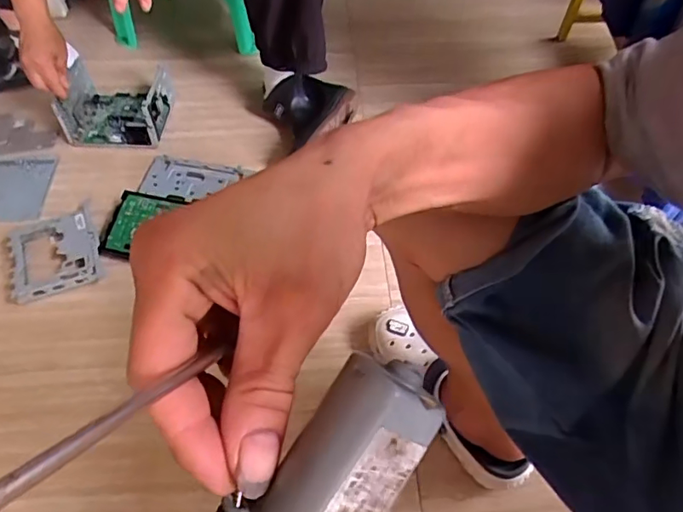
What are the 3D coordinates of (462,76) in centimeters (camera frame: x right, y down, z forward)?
(25.7, -38.0, 109.7)

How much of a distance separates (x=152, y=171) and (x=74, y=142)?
16.6 centimetres

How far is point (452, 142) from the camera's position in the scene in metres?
0.266

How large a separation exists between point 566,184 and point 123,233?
699mm

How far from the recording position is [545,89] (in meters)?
0.307

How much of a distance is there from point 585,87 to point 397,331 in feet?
1.518

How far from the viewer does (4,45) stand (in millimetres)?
949

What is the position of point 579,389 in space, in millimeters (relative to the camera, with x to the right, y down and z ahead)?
(169, 95, 375)

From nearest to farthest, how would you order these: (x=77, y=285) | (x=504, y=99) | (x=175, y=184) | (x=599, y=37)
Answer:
(x=504, y=99), (x=77, y=285), (x=175, y=184), (x=599, y=37)

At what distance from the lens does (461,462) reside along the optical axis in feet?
2.191

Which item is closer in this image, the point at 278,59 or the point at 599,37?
the point at 278,59

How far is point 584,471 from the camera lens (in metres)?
0.408

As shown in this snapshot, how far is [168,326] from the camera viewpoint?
165mm

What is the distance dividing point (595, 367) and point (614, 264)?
0.074 m

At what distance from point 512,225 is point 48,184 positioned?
83.7cm

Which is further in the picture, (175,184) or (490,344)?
(175,184)

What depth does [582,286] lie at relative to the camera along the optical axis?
36.1 cm

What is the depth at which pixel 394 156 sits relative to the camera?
0.755 ft

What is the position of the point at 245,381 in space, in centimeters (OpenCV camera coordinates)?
(-3.3, 4.3, 17.9)

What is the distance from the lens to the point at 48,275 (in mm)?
826

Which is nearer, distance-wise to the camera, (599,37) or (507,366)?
(507,366)

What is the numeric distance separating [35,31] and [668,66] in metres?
0.883

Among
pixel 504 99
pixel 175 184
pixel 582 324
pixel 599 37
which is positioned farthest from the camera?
pixel 599 37
